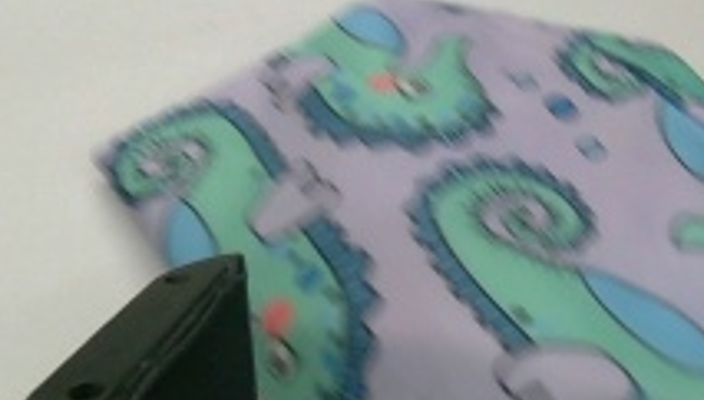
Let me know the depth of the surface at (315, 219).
17.4 centimeters
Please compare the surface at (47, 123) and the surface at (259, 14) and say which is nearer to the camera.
the surface at (47, 123)
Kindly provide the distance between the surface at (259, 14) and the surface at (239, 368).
22.0 centimeters
